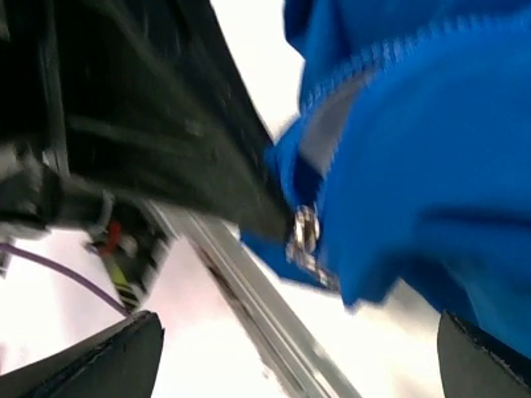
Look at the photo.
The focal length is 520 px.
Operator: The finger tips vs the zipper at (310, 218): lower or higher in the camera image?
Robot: lower
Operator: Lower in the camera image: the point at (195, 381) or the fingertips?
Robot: the point at (195, 381)
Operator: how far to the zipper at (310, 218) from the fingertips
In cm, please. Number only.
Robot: 3.6
